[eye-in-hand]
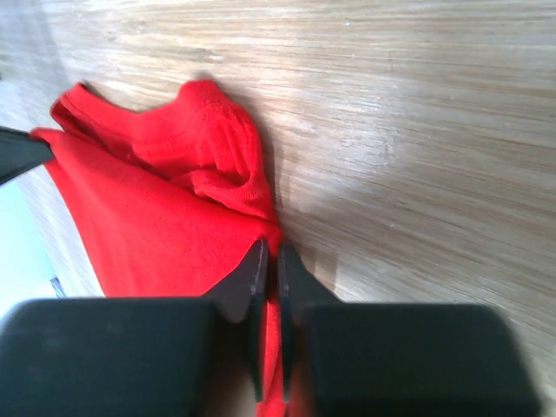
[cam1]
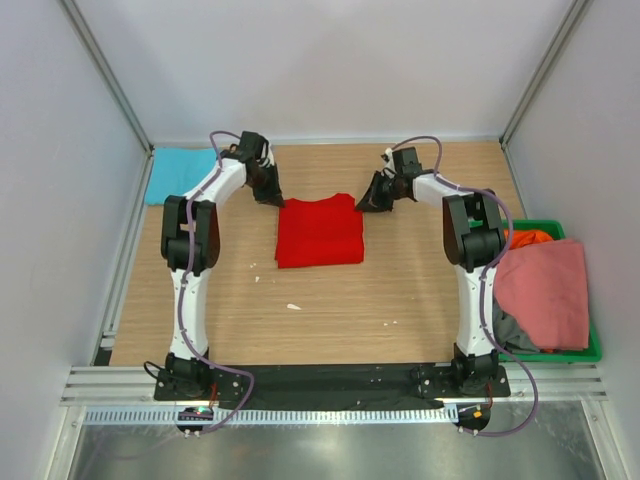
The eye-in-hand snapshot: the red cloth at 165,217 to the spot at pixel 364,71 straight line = 12.7 cm
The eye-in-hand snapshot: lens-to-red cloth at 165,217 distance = 18.3 cm
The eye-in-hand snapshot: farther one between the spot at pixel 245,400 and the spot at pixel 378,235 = The spot at pixel 378,235
